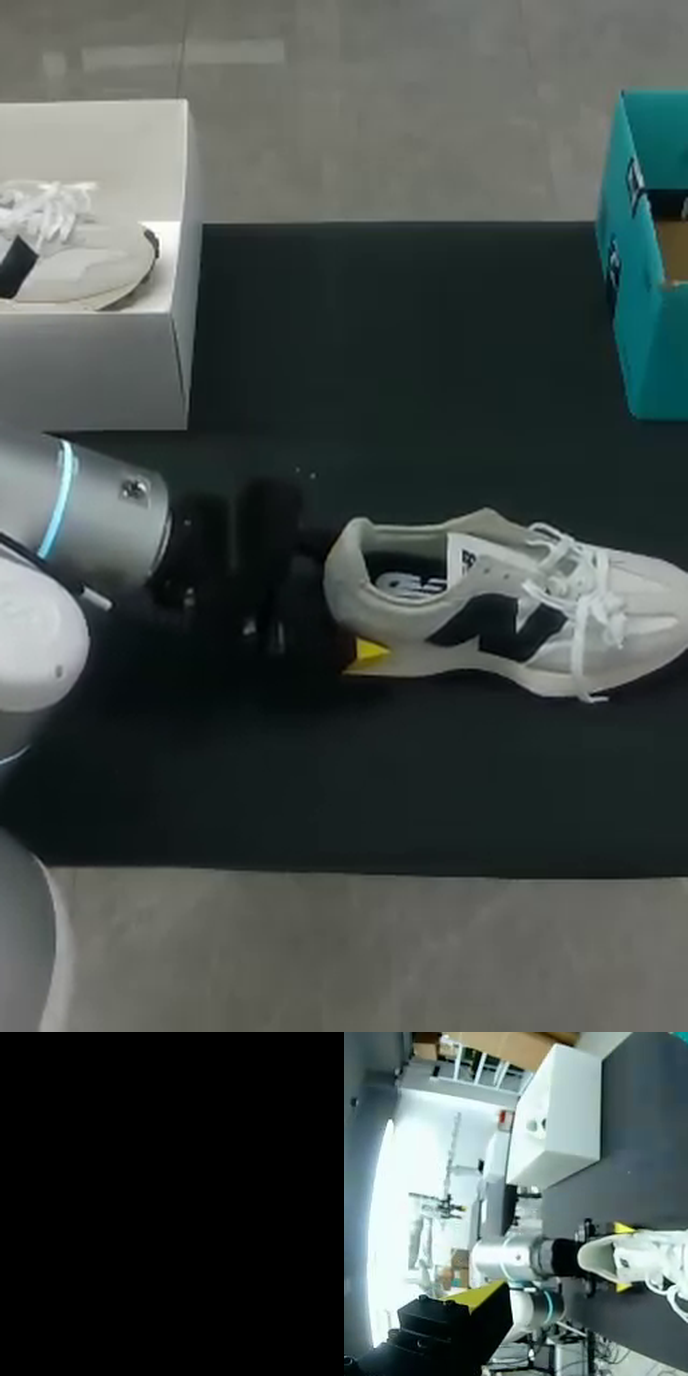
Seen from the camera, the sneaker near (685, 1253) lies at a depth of 27 cm.
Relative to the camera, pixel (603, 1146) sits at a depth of 63 cm.
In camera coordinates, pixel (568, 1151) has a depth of 62 cm.
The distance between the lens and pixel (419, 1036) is 420 cm.
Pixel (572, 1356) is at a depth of 188 cm.
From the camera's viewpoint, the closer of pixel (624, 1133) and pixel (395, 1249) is pixel (624, 1133).
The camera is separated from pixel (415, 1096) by 487 cm.
